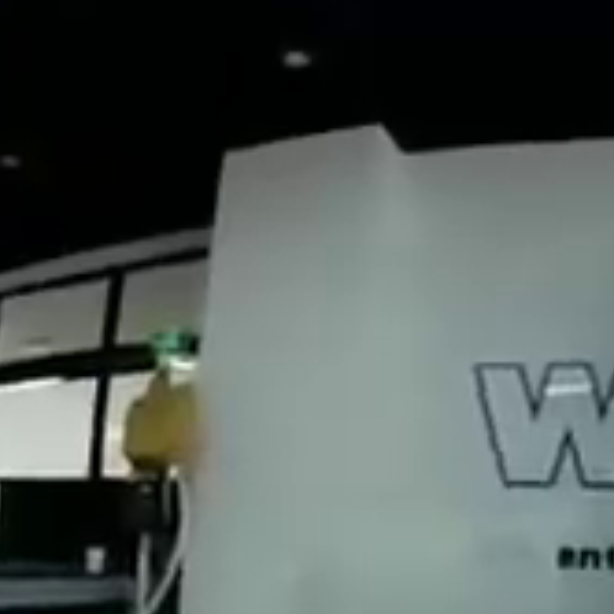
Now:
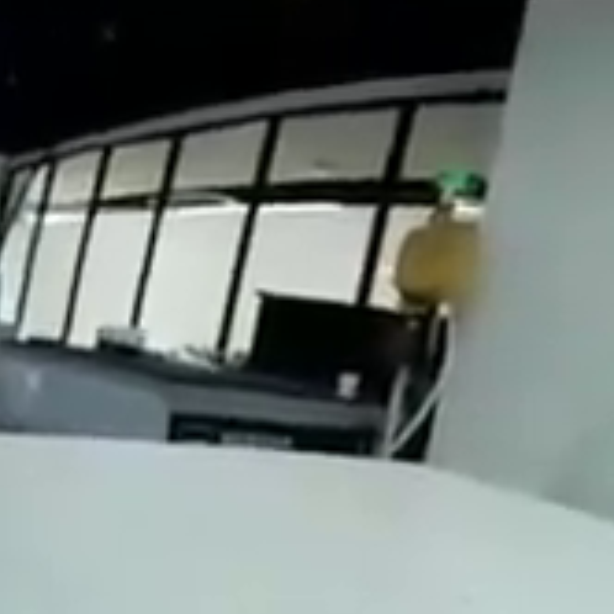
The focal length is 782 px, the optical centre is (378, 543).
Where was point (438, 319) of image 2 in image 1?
[169, 482]
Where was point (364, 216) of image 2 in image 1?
[86, 388]
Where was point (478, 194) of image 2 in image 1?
[192, 351]
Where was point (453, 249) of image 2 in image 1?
[174, 410]
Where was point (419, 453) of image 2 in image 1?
[172, 613]
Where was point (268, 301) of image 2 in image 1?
[5, 486]
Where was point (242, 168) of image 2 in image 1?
out of view
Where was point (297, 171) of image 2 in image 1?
[19, 350]
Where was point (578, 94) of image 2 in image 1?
[275, 244]
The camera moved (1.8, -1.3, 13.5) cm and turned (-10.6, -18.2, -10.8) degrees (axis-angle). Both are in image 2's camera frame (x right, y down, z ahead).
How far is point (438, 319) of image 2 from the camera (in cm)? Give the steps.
Match in image 1: (169, 482)
Lens distortion: too large to triangulate
Depth ≈ 270.8 cm
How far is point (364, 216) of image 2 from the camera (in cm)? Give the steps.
Match in image 1: (86, 388)
Lens distortion: too large to triangulate
Depth ≈ 395.2 cm
